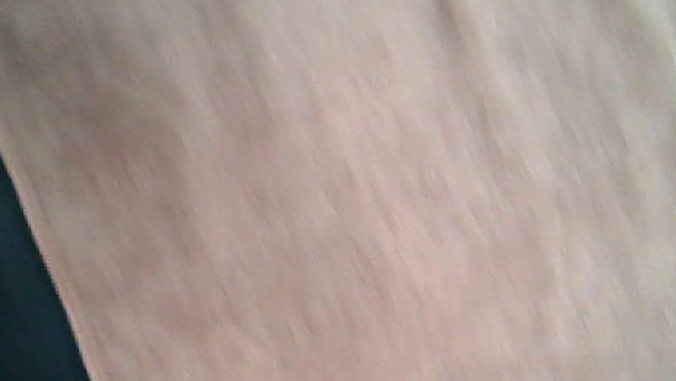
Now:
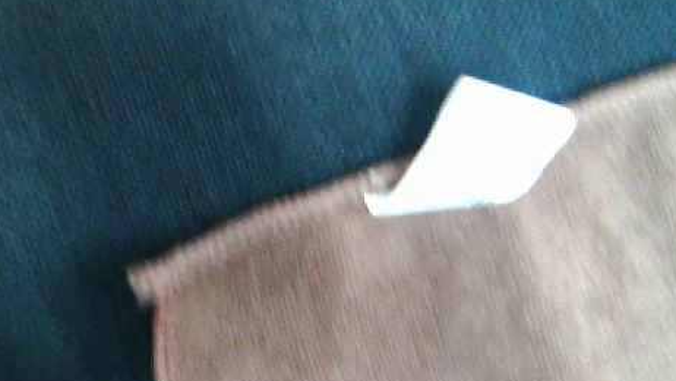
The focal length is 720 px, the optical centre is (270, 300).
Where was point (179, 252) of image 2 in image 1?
out of view
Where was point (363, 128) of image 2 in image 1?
out of view
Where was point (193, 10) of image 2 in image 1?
out of view
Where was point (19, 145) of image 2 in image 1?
out of view
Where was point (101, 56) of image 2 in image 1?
out of view
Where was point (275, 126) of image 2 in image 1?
out of view
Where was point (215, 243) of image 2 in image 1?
out of view
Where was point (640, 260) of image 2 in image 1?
out of view
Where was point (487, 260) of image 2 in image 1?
out of view
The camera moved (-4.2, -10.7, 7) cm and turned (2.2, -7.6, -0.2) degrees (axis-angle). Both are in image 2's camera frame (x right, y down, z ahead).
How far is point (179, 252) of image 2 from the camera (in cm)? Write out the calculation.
Match in image 1: out of view, so can't triangulate
Depth by eye ≈ 14.2 cm
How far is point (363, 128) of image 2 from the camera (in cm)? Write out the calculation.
Match in image 1: out of view, so can't triangulate
Depth by eye ≈ 14.9 cm
